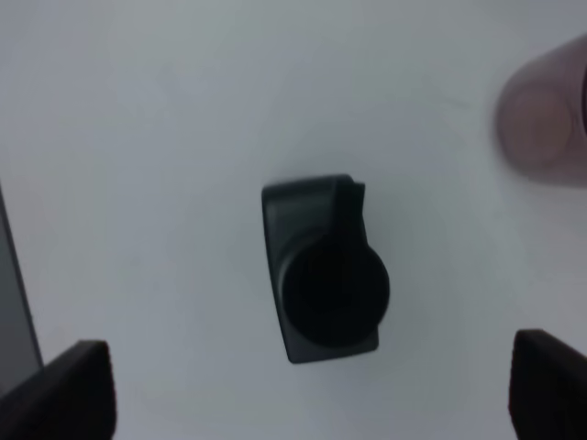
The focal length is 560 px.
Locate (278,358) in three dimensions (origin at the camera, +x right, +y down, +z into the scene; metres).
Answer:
(-0.010, 0.074, 0.304)

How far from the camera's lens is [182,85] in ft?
0.922

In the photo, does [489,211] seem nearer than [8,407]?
No

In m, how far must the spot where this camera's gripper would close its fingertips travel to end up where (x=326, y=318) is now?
0.046

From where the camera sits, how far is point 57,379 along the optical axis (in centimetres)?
9.8

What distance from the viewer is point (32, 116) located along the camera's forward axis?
0.917 ft

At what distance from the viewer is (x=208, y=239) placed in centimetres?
29.2

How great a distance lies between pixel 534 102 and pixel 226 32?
0.153m

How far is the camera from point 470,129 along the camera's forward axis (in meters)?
0.291

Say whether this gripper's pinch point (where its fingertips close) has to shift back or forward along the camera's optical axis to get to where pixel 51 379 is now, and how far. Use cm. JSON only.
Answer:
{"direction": "back", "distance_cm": 2.2}

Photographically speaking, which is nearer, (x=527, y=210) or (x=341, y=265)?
(x=341, y=265)

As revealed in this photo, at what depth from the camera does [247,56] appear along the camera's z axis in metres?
0.281

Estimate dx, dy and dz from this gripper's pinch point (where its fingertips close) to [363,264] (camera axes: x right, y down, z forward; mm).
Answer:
(17, -17, 44)

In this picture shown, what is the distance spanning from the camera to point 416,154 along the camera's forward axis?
0.291 metres

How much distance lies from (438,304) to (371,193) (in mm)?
71

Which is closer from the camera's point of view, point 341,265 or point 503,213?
point 341,265

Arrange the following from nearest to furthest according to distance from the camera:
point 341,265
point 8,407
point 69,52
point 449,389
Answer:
point 8,407 → point 341,265 → point 69,52 → point 449,389

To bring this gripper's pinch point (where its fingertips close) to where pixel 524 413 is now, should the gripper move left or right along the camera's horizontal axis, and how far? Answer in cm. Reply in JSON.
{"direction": "right", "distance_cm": 4.3}

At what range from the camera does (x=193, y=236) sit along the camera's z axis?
0.292 metres

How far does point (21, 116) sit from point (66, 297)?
94 mm

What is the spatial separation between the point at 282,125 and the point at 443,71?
8.6cm

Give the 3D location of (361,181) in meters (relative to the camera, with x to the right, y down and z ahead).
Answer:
(0.034, -0.021, 0.291)

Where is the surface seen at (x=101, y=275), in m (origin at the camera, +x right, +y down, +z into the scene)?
(-0.101, 0.028, 0.292)

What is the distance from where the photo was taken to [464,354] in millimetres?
308

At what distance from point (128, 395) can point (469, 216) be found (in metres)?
0.205

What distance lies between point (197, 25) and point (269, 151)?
7.1 cm

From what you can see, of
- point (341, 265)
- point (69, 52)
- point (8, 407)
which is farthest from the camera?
point (69, 52)
